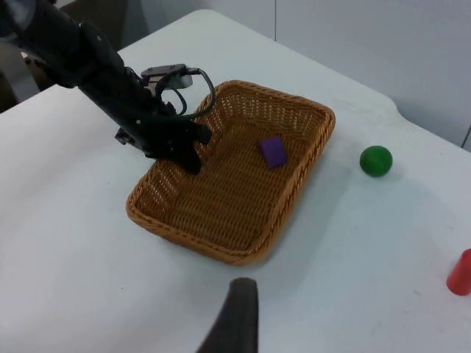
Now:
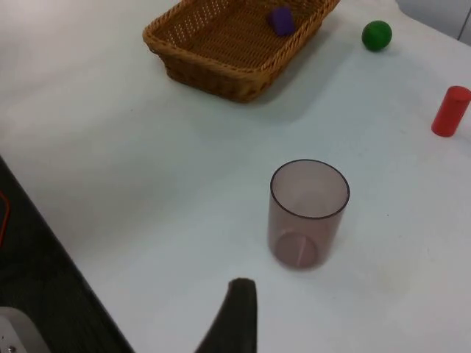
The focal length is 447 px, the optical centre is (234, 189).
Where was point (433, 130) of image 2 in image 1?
[447, 286]
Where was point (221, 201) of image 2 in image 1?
out of view
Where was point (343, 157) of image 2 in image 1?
[355, 338]
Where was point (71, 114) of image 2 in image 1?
[59, 304]
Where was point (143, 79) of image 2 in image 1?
[133, 243]
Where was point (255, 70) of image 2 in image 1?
[249, 252]
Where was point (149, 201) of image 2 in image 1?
out of view
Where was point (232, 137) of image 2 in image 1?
hidden
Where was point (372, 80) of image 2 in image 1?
[376, 218]
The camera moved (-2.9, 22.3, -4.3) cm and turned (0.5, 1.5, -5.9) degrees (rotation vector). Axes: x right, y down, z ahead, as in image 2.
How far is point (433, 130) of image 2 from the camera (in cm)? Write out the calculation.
Match in image 1: (447, 286)
Lens distortion: small
Corrected for the turn = (447, 286) rotated by (-0.5, -1.5, 5.9) degrees = (422, 310)
Shift in y = 310 - 130 = 180 px
Pixels from centre = 310 - 189 = 121 px
Depth = (focal length · move down - pixels from centre · move ahead) / shift = (447 · 22.3 - 121 · (-4.3)) / 180 = (9968.1 - (-520.3)) / 180 = 10488.4 / 180 = 58.3 cm
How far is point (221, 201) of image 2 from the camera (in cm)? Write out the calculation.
Match in image 1: out of view, so can't triangulate
Depth ≈ 50.1 cm
